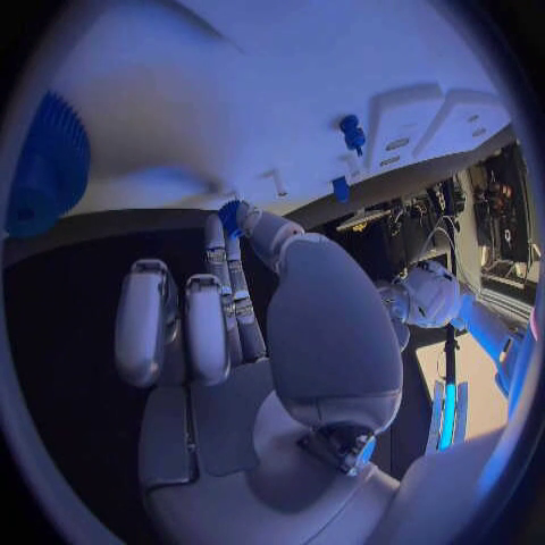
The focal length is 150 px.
How far into the scene is the spot at (x=368, y=161), counting from the camera?
A. 0.132 meters
B. 0.068 meters
-> A
Where along the depth axis is the spot at (x=282, y=135), counting from the camera?
A. 0.155 meters
B. 0.025 meters
C. 0.046 meters
D. 0.085 meters
-> D
distance from camera to the spot at (x=202, y=157)?
A. 0.178 meters
B. 0.082 meters
C. 0.851 meters
D. 0.389 meters
-> B
So is the spot at (x=271, y=165) further from the camera than 0.2 meters, would you say?
A. Yes
B. No
-> B
Can you tell how far the spot at (x=195, y=164) is from the camera?
A. 0.171 meters
B. 0.345 meters
C. 0.085 meters
D. 0.695 meters
-> C
